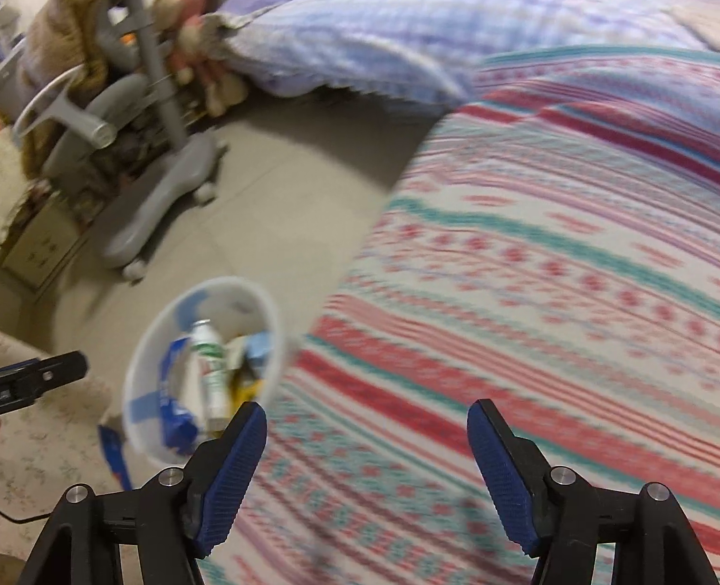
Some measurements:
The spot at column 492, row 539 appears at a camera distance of 5.2 in.
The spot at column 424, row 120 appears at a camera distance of 33.5 in.
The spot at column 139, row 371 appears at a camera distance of 11.7 in.
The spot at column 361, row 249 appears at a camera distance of 10.7 in.
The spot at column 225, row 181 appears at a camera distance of 40.3 in.
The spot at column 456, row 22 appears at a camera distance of 15.2 in.
